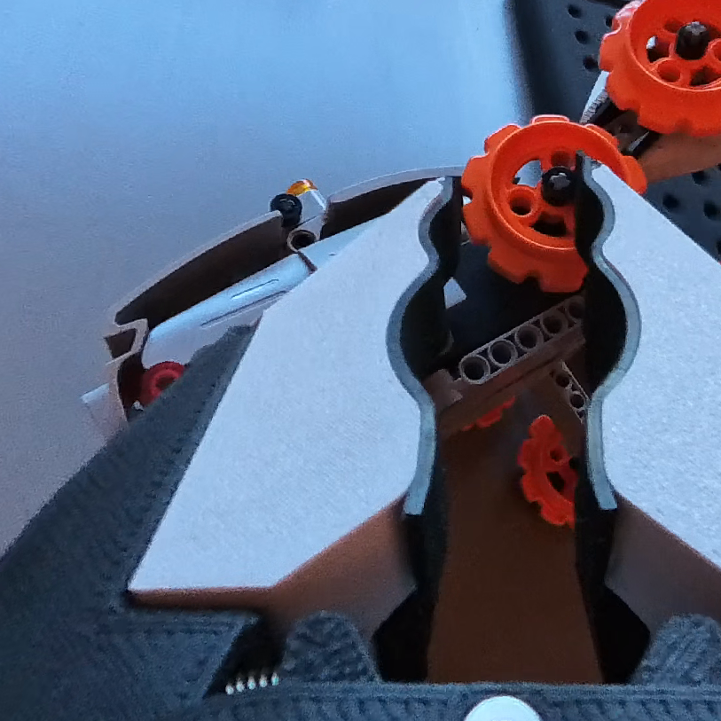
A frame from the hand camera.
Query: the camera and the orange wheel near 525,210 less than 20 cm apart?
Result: Yes
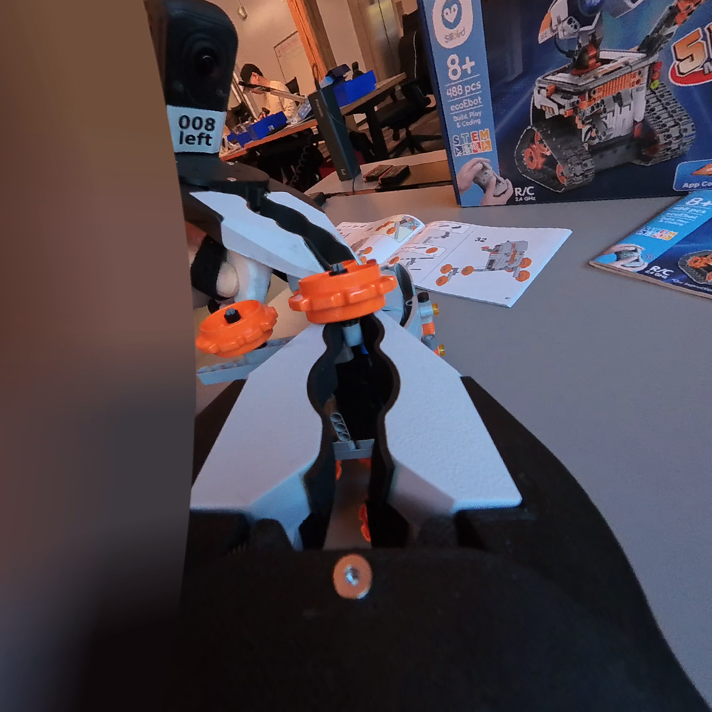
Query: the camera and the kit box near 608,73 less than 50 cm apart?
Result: Yes
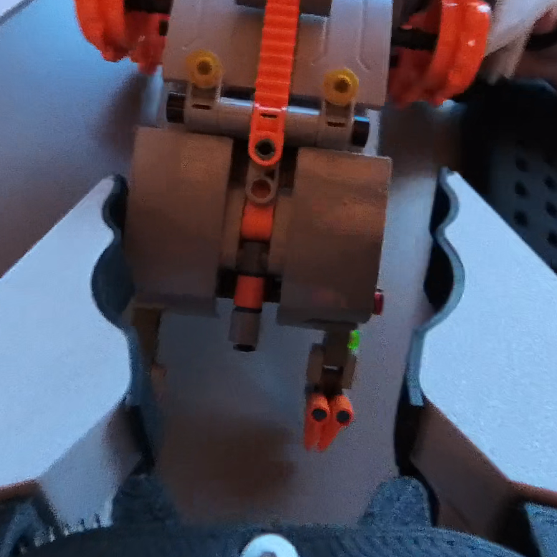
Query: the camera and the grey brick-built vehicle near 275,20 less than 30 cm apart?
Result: Yes
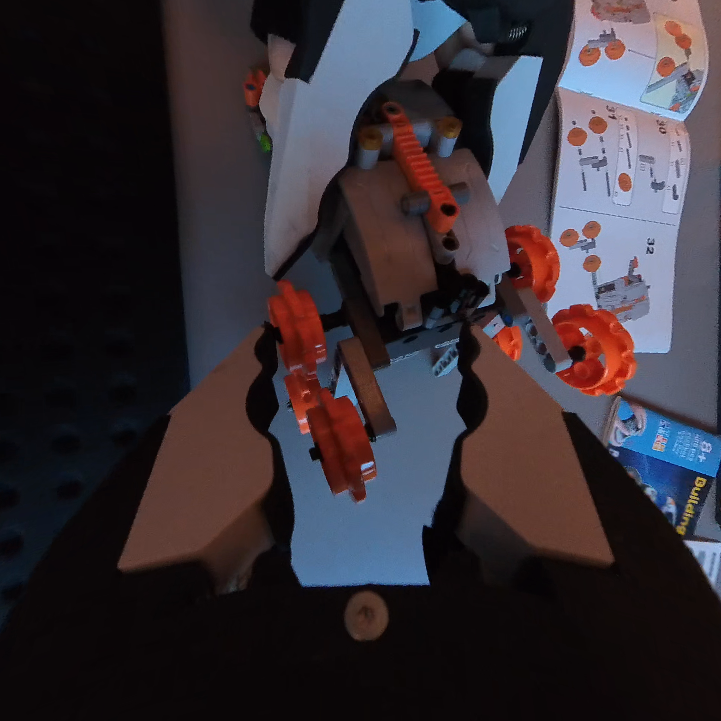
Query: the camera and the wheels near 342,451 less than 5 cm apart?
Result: No
